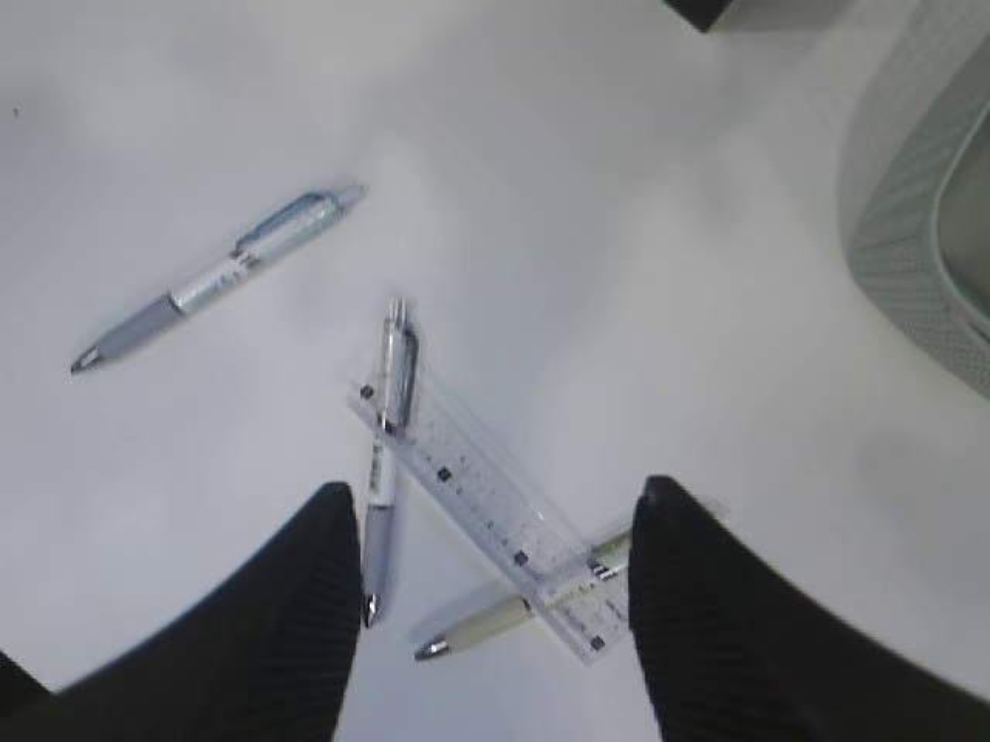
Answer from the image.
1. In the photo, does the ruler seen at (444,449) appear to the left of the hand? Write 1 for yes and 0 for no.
1
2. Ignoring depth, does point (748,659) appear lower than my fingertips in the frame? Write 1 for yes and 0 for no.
1
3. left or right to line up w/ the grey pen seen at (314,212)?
left
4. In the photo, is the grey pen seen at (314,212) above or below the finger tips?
above
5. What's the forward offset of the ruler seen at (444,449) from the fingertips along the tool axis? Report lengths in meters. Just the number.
0.193
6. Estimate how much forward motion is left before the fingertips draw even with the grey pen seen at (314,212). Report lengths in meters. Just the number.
0.236
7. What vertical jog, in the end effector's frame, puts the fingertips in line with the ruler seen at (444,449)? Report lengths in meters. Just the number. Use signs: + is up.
-0.113
